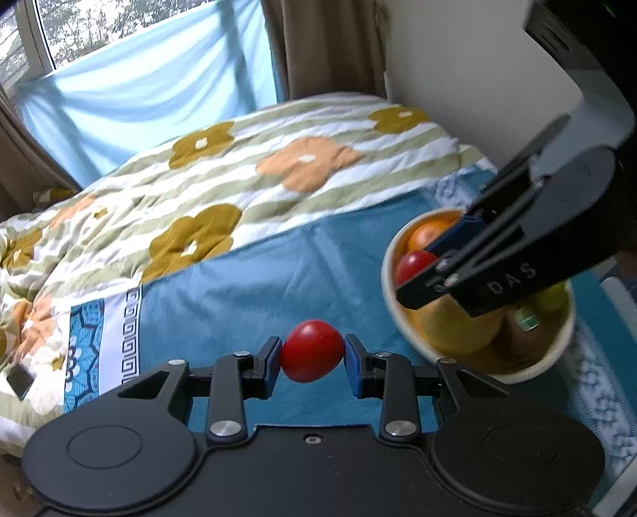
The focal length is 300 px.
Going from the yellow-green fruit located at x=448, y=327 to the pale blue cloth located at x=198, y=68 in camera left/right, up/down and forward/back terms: 65.2 cm left, 103.3 cm up and 89.1 cm forward.
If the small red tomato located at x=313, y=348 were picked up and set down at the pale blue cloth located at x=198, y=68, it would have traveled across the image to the left.
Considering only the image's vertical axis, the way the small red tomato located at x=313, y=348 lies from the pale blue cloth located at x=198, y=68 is down.
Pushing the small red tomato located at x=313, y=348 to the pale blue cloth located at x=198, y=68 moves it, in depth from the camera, farther
